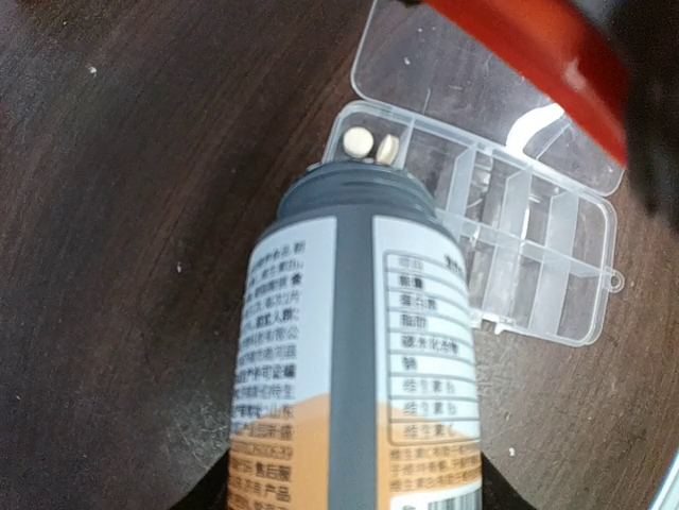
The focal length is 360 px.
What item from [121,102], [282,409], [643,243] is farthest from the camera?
[643,243]

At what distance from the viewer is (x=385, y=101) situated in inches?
5.48

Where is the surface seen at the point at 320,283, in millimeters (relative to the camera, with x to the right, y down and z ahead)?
(-5, 3, 61)

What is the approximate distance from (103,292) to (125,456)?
71 millimetres

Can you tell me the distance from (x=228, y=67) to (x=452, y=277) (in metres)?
0.131

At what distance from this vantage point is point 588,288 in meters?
0.144

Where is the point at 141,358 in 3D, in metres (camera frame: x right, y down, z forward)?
(-0.082, 0.037, 0.122)

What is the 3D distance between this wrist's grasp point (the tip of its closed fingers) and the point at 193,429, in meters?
0.070

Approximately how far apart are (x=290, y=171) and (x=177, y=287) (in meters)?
0.062

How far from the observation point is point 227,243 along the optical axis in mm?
129

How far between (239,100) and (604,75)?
0.667ft

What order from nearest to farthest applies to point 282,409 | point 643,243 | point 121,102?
point 282,409 < point 121,102 < point 643,243

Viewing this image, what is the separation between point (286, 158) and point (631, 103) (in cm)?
20.7

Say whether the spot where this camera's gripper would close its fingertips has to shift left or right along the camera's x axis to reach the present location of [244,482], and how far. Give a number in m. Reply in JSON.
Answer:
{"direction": "left", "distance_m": 0.019}

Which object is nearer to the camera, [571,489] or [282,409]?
[282,409]

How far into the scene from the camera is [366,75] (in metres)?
0.139

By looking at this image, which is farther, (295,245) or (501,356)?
(501,356)

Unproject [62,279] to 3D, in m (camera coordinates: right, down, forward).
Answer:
(-0.123, 0.006, 0.120)

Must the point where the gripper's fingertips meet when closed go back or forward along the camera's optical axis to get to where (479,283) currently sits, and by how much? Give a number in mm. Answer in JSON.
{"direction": "forward", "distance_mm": 44}

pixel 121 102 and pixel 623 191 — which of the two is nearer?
pixel 121 102

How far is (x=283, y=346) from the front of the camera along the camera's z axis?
0.190ft

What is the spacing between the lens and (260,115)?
13.3cm

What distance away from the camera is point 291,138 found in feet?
0.440

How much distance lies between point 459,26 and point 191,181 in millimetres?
147

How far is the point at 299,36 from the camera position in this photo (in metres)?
0.137

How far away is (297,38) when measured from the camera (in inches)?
5.40

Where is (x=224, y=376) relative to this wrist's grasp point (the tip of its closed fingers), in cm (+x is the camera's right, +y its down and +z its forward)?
(-4.8, -1.1, 3.3)
